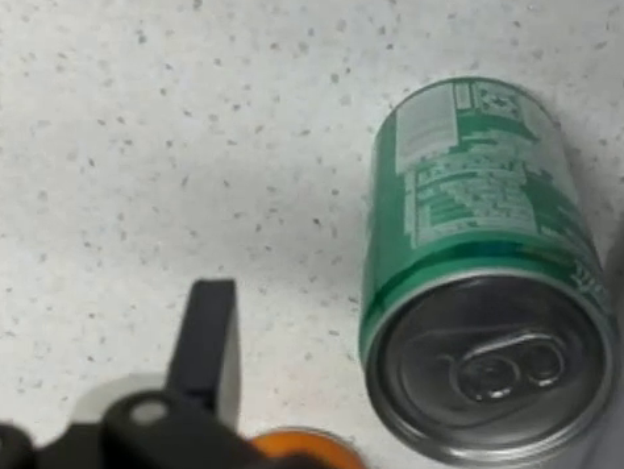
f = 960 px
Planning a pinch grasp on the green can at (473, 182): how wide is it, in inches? Approximately 2.0 in.
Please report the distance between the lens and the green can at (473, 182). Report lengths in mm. Approximately 221 mm.
